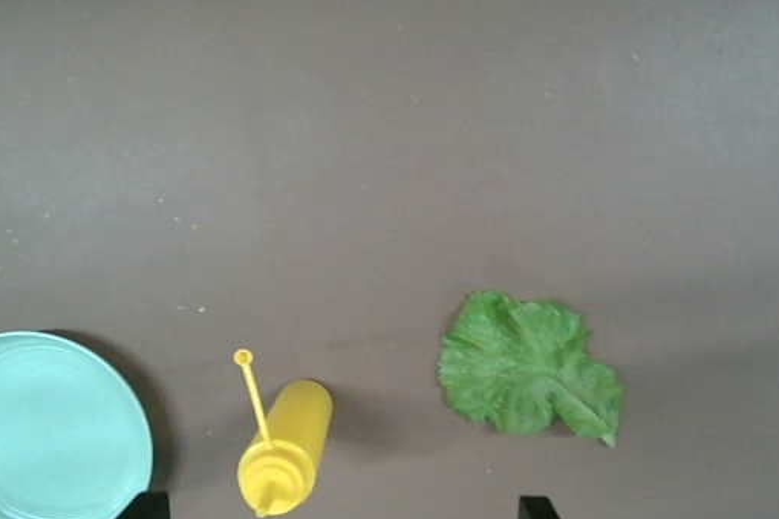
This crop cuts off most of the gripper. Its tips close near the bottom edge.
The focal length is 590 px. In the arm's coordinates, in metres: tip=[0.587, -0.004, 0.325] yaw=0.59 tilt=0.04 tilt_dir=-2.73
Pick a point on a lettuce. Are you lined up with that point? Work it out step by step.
Lettuce: at (516, 368)
Spot straight below the gripper: (388, 322)
Offset right in the image ~ 0.104 m
Offset up in the image ~ -0.037 m
Image right, in the arm's axes = (cos(yaw), sin(yaw)) = (cos(0.59), sin(0.59)) = (0.831, 0.556)
Image up, in the arm's axes = (-sin(yaw), cos(yaw)) = (-0.556, 0.831)
Move = offset right * image right + offset up * image up = 0.104 * (0.831, 0.556) + (-0.037) * (-0.556, 0.831) = (0.107, 0.027) m
Goal = tip + move = (0.587, -0.004) + (0.107, 0.027) = (0.694, 0.023) m
Distance to move = sqrt(0.107**2 + 0.027**2) = 0.110 m
Lined up (within 0.02 m)? 0.110 >= 0.02, so no
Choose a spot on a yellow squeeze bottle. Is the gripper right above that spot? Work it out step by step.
Yellow squeeze bottle: at (282, 458)
Spot straight below the gripper: (388, 322)
Offset right in the image ~ -0.060 m
Offset up in the image ~ -0.059 m
Image right, in the arm's axes = (cos(yaw), sin(yaw)) = (cos(0.59), sin(0.59)) = (0.831, 0.556)
Image up, in the arm's axes = (-sin(yaw), cos(yaw)) = (-0.556, 0.831)
Move = offset right * image right + offset up * image up = -0.060 * (0.831, 0.556) + (-0.059) * (-0.556, 0.831) = (-0.017, -0.082) m
Goal = tip + move = (0.587, -0.004) + (-0.017, -0.082) = (0.570, -0.086) m
Distance to move = sqrt((-0.017)**2 + (-0.082)**2) = 0.084 m
Lined up (within 0.02 m)? 0.084 >= 0.02, so no
